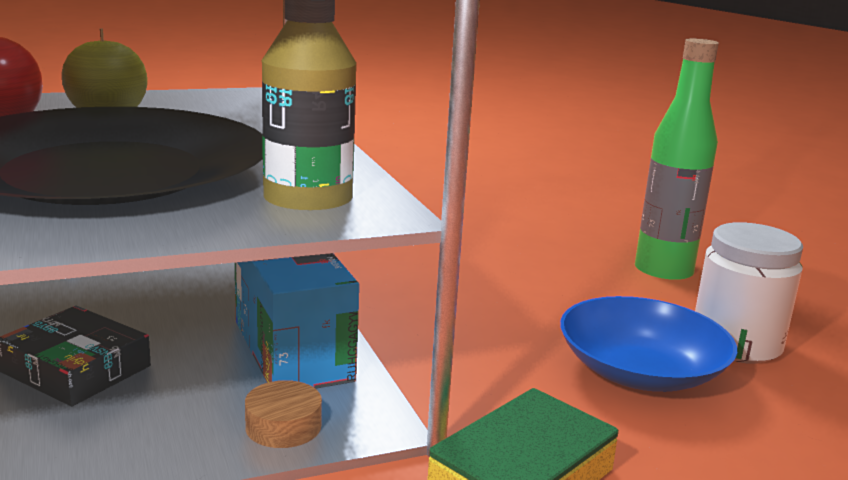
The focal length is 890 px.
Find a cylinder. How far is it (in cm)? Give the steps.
Pixel: (283, 414)
Edges: (245, 414), (321, 414)
Size in the image = 321 - 245 = 76 px
Actual size ≈ 4.9 cm
Depth = focal length · actual size / size in the image = 890 · 4.9 / 76 = 57.4 cm
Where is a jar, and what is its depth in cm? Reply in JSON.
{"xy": [751, 287], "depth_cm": 70.2}
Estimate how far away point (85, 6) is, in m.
2.45
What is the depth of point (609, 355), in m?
0.72
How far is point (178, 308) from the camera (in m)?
0.75
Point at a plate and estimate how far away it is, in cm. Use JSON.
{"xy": [119, 153], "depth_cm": 62.7}
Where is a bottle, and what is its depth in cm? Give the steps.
Pixel: (680, 171)
Edges: (664, 278), (701, 39)
Size in the image = √((701 - 664)² + (278 - 39)²) = 242 px
Actual size ≈ 23.4 cm
Depth = focal length · actual size / size in the image = 890 · 23.4 / 242 = 86.1 cm
